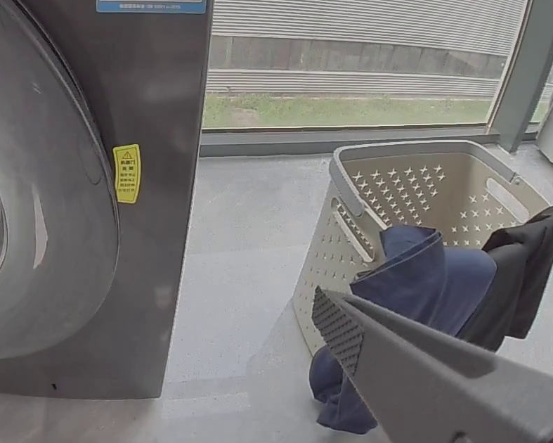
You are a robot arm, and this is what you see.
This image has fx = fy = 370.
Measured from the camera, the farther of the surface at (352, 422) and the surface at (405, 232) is the surface at (352, 422).
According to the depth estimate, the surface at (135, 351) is 0.443 meters from the camera.
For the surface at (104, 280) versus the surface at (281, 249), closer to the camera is the surface at (104, 280).
